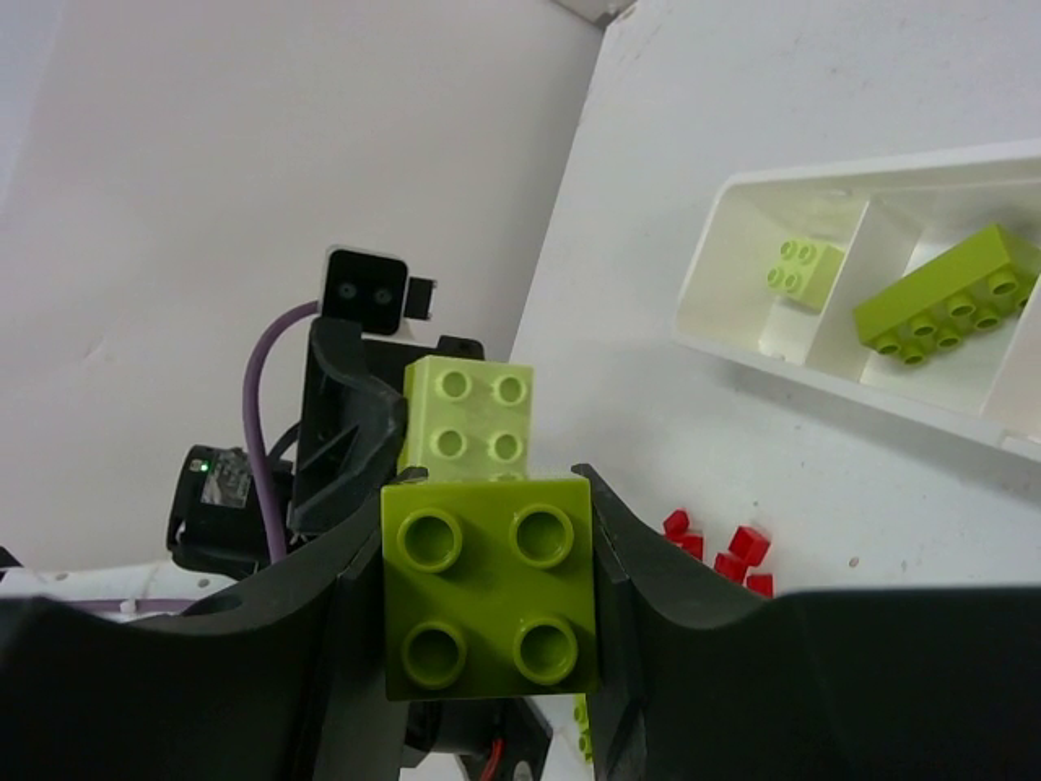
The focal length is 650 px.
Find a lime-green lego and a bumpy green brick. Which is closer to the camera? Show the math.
Lime-green lego: pixel (490, 614), depth ≈ 9.6 cm
Bumpy green brick: pixel (467, 405), depth ≈ 17.9 cm
Compare the depths: 9.6 < 17.9
Closer: lime-green lego
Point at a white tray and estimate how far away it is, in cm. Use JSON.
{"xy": [890, 212], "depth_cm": 29.0}
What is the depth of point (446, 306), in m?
0.828
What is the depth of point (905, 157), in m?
0.251
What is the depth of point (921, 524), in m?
0.269
